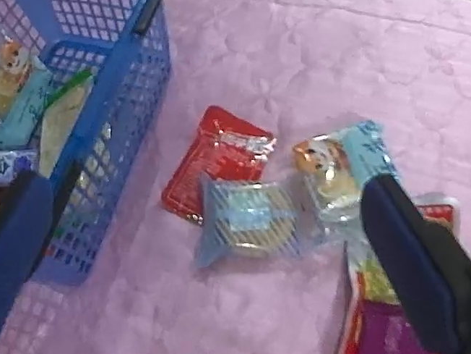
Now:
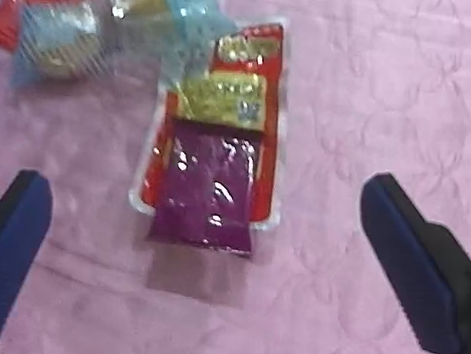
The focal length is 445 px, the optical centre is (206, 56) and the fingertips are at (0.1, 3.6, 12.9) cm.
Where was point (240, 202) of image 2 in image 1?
out of view
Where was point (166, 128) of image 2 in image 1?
[357, 308]
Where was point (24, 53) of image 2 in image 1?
[217, 234]
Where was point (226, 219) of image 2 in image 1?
out of view
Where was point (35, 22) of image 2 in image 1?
[227, 203]
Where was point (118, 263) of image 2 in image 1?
out of view
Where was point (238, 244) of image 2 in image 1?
out of view
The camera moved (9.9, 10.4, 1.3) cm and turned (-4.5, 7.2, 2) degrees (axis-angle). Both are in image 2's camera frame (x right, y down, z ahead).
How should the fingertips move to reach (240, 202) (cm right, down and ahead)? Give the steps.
In image 1: out of view, so can't triangulate
Depth by eye ~ 23.3 cm
Right of the camera ~ 1.9 cm
Down from the camera ~ 7.9 cm
Offset = (right, down, depth) - fingertips = (1.9, 7.9, 23.3) - (0.1, 3.6, 12.9) = (1.8, 4.3, 10.4) cm
Would closing now pinch that exact spot? no
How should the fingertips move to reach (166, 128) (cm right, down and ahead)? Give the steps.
In image 1: (357, 308)
Lens distortion: too large to triangulate
Depth by eye ~ 26.8 cm
Right of the camera = (x - centre x) * depth / focal length = (166 - 206) * 26.8 / 445 = -2.4 cm
Down from the camera = (y - centre y) * depth / focal length = (128 - 56) * 26.8 / 445 = 4.3 cm
Offset = (right, down, depth) - fingertips = (-2.4, 4.3, 26.8) - (0.1, 3.6, 12.9) = (-2.5, 0.7, 13.9) cm
Would closing now pinch that exact spot? no
